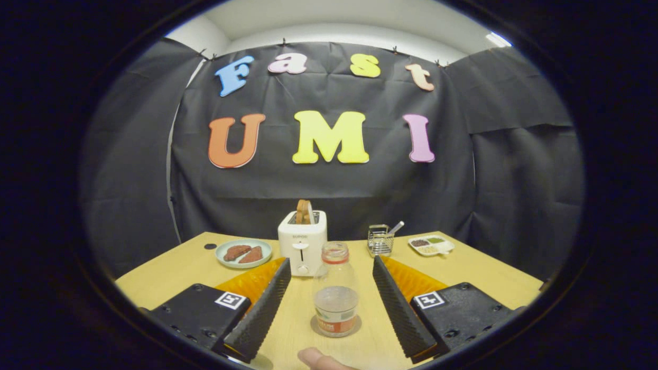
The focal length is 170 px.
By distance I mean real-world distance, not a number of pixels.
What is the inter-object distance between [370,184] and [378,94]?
0.584m

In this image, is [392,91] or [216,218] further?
[392,91]

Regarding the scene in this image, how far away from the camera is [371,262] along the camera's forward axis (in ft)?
1.427

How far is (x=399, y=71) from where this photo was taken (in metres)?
0.824

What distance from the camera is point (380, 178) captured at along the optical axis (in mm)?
764

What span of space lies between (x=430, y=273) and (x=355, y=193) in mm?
489

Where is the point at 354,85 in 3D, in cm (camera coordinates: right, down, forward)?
(13.6, -63.4, 80.3)

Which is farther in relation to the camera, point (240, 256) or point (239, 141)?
point (239, 141)

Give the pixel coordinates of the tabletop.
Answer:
(189, 269)

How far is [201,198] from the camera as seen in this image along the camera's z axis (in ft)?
2.316

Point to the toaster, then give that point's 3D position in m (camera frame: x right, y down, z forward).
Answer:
[302,241], at (-0.061, 0.148, 0.376)

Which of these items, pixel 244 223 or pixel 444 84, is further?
pixel 444 84

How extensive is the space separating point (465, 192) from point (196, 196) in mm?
1499

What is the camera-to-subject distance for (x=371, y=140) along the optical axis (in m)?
0.780

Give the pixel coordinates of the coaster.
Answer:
(336, 335)

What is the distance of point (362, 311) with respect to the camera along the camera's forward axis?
0.772 ft

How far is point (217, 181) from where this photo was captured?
2.360ft

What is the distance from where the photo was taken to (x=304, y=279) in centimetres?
35.6

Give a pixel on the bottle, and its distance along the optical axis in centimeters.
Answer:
(335,289), 15.1 centimeters

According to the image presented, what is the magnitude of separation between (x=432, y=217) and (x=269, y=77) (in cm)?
126.8

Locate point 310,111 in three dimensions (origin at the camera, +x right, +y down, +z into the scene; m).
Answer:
(-0.091, -0.415, 0.776)
